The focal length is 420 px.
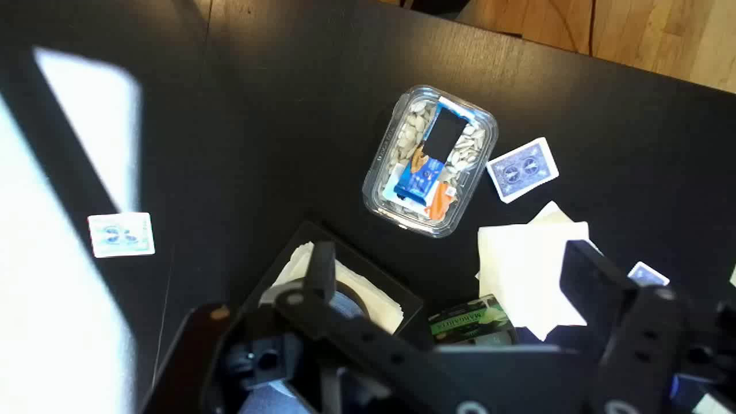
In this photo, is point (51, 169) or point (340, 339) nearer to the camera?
point (340, 339)

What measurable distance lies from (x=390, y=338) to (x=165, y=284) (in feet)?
2.14

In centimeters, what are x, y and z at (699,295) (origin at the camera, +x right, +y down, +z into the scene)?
(53.1, 13.9, 68.1)

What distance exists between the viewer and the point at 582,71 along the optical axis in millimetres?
614

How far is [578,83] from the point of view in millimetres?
616

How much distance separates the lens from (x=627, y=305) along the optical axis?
122mm

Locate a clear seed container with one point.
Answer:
(430,161)

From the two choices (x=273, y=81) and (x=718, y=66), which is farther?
(x=718, y=66)

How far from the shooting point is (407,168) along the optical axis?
1.866 ft

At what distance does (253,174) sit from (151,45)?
22.5 cm

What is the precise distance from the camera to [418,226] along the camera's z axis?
0.61 meters

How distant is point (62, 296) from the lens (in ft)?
2.14

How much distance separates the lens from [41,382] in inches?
26.55

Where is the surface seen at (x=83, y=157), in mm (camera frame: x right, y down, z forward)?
(-417, -76, 615)

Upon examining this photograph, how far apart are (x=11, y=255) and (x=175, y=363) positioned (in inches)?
29.20

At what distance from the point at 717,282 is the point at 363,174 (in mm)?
594

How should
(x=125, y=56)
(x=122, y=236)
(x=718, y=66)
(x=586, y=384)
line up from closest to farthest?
(x=586, y=384) → (x=125, y=56) → (x=122, y=236) → (x=718, y=66)

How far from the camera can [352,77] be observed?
606 mm
